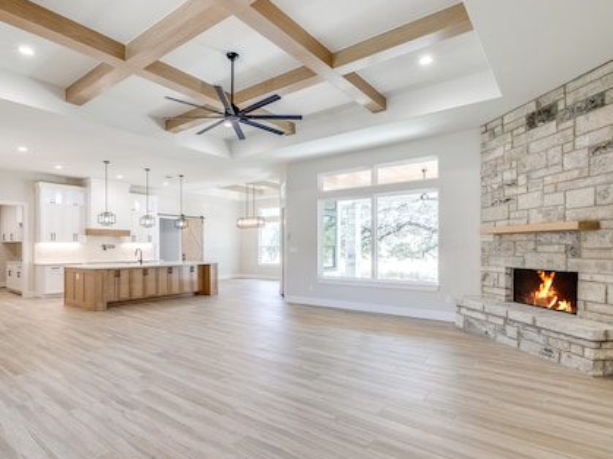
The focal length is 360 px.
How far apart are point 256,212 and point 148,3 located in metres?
10.8

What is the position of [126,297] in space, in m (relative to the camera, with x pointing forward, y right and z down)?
(7.11, -3.70, 1.41)

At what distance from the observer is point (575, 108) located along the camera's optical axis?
14.2 feet

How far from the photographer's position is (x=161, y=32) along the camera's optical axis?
134 inches

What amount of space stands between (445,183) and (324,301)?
3.21 metres

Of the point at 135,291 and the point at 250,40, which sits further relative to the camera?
the point at 135,291

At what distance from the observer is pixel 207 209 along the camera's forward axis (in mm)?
13037

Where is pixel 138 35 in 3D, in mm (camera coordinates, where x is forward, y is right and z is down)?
(3654, -1703, -1924)

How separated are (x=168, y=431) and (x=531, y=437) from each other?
2321 millimetres

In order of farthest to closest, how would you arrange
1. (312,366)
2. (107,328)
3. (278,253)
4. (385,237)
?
1. (278,253)
2. (385,237)
3. (107,328)
4. (312,366)

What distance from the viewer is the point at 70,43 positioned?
3440 millimetres

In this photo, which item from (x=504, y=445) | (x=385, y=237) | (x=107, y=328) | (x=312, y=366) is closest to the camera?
(x=504, y=445)

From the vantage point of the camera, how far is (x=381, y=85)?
5.12 meters

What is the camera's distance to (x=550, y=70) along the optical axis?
13.6 ft

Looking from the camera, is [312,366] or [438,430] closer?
[438,430]

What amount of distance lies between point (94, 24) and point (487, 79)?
4.42m

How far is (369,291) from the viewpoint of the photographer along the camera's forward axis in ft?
22.7

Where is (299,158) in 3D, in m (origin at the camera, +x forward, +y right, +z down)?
(7.55, -0.20, -1.42)

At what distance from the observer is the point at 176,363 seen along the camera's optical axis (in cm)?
362

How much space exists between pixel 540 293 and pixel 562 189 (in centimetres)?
132

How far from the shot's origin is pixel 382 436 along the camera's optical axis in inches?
90.3

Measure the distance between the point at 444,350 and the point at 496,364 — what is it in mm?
598

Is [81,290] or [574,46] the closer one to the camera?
[574,46]
